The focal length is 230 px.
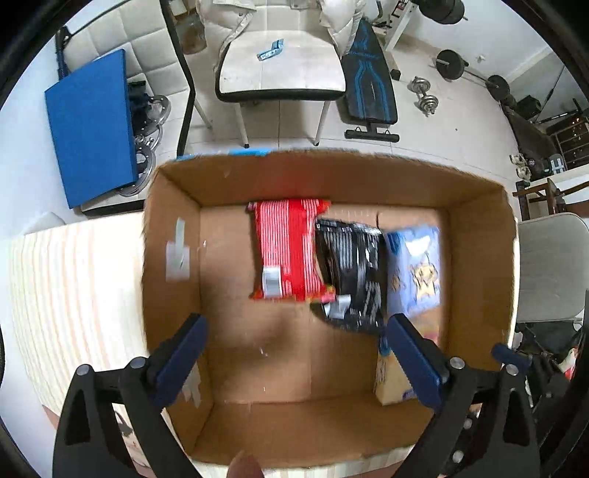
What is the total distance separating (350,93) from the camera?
0.867 meters

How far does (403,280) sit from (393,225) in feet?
0.228

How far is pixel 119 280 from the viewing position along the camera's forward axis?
214 millimetres

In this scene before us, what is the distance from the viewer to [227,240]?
223mm

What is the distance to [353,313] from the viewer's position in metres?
0.218

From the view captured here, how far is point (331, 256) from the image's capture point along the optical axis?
0.714ft

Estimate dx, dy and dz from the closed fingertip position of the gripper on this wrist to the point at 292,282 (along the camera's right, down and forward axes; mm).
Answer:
(-4, -5, 68)

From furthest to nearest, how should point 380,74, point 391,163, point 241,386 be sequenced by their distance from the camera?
point 380,74, point 241,386, point 391,163

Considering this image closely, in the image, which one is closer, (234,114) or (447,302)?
(447,302)

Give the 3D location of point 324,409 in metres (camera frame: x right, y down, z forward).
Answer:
(0.031, 0.179, 0.205)

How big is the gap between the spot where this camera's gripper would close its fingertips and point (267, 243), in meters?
0.082

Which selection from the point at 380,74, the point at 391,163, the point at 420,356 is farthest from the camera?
the point at 380,74

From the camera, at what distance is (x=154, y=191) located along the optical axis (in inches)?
5.08

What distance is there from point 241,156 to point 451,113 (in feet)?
5.469

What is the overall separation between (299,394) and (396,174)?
25.0cm

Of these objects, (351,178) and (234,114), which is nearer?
(351,178)

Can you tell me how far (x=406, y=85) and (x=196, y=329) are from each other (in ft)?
5.235

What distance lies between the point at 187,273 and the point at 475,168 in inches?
63.99

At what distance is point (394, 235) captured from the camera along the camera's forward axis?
20.3 cm

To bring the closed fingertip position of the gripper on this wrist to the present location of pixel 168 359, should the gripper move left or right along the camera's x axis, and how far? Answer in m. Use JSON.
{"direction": "left", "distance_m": 0.049}

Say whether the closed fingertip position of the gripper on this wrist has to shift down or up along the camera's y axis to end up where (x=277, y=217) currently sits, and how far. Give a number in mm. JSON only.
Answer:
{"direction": "up", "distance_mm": 62}

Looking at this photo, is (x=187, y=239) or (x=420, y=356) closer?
(x=420, y=356)

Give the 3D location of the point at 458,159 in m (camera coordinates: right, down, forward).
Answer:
(0.983, -0.543, 1.040)

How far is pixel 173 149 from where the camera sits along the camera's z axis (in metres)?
0.523

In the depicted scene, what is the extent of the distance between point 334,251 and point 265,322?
3.97 inches

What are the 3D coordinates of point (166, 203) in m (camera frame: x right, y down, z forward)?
(-0.098, -0.034, 0.149)

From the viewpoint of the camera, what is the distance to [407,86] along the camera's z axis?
1.024 m
